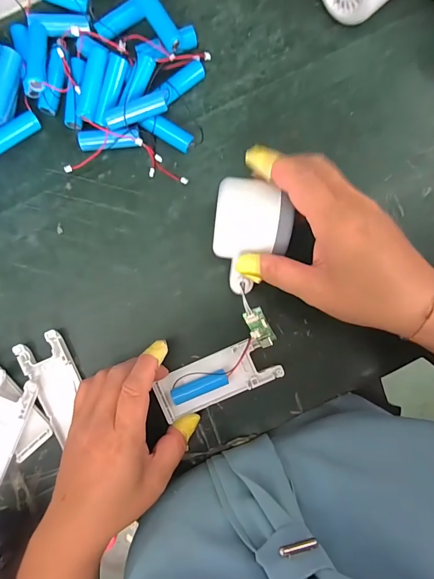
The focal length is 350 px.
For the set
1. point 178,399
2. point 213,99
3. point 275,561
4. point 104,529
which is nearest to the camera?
point 275,561

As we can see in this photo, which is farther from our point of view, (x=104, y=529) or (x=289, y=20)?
(x=289, y=20)

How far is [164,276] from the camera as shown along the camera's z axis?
300mm

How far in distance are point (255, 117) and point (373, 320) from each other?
7.75 inches

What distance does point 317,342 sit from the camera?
1.007 ft

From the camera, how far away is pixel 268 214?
252 millimetres

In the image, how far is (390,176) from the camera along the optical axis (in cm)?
31.5

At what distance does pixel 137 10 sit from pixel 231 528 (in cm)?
38.9

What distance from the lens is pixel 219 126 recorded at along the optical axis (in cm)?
30.7

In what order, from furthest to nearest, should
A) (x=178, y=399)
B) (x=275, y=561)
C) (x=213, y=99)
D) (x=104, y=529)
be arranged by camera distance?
(x=213, y=99) → (x=178, y=399) → (x=104, y=529) → (x=275, y=561)

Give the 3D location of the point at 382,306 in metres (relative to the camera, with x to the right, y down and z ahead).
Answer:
(0.104, 0.012, 0.225)

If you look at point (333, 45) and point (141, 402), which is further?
point (333, 45)

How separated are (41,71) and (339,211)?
10.01 inches

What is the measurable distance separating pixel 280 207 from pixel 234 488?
0.673 feet

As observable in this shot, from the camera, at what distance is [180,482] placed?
10.44 inches

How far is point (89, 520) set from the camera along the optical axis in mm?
216

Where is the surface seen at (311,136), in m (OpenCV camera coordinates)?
(0.080, -0.128, 0.313)

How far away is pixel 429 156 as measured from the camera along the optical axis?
1.042 ft

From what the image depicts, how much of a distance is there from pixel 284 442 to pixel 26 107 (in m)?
0.343

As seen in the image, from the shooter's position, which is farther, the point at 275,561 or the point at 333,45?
the point at 333,45

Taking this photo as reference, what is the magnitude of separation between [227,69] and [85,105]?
0.399 feet

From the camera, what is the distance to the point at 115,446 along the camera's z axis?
0.734ft

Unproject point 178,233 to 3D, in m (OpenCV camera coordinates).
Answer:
(-0.033, -0.046, 0.302)
